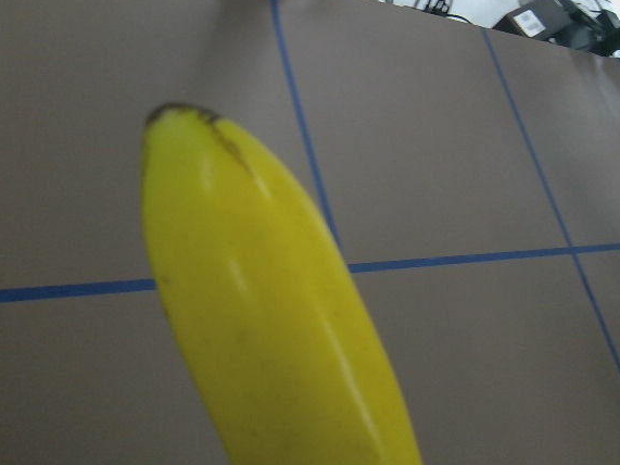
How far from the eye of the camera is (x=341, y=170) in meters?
0.551

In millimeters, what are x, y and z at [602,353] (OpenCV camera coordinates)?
(344, 143, 592)

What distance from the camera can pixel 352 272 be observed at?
0.507 meters

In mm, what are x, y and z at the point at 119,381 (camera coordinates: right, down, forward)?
(-148, 116, 392)

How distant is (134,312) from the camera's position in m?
0.415

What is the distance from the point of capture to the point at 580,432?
0.537 meters

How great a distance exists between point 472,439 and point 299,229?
0.447 meters

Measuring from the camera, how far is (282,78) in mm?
569

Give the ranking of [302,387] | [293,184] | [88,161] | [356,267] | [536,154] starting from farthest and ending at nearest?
[536,154]
[356,267]
[88,161]
[293,184]
[302,387]

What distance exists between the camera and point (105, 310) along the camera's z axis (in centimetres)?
40.8

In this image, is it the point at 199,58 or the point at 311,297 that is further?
the point at 199,58

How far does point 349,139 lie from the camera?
57.1 centimetres

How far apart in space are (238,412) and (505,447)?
0.470 metres

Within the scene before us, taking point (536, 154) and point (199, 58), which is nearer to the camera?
point (199, 58)

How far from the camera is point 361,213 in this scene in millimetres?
539

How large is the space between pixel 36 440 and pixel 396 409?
33.7cm

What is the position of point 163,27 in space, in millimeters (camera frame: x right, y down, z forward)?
(-155, -217, 534)

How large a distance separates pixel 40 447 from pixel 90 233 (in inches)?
6.59

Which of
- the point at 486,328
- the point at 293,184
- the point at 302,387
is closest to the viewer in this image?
the point at 302,387

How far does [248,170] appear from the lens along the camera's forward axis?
0.121 metres

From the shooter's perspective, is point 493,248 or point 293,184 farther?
point 493,248

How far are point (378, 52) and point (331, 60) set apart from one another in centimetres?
7.5

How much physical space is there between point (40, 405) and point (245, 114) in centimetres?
32.6
